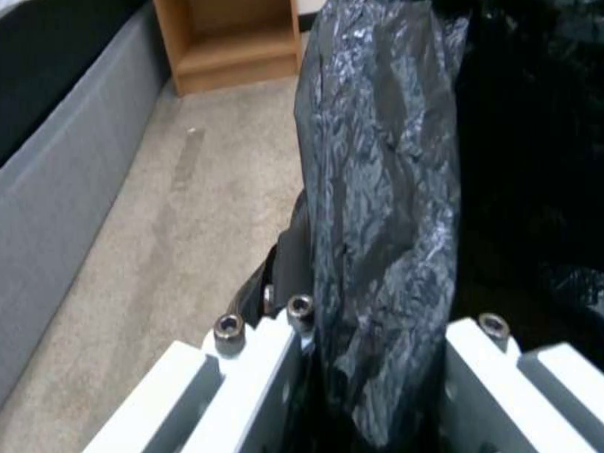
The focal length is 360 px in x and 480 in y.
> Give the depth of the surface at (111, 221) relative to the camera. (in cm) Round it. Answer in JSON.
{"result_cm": 76}
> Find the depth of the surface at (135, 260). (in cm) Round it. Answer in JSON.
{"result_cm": 68}
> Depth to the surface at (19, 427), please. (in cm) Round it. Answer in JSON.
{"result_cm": 49}
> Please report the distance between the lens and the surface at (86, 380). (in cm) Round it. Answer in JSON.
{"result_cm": 52}
